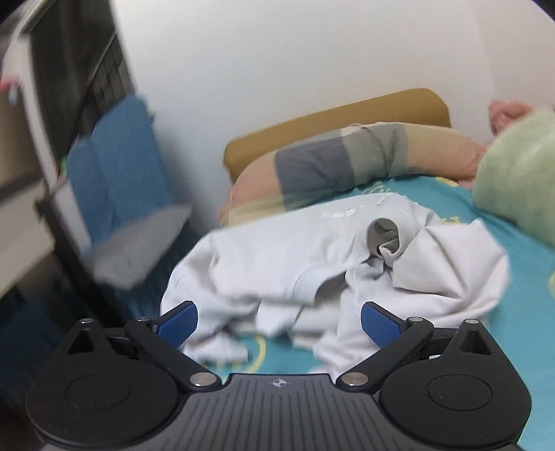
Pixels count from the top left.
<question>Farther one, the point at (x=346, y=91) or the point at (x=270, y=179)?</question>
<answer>point at (x=346, y=91)</answer>
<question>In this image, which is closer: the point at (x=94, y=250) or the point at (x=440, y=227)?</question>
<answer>point at (x=440, y=227)</answer>
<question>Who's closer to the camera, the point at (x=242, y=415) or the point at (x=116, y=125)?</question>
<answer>point at (x=242, y=415)</answer>
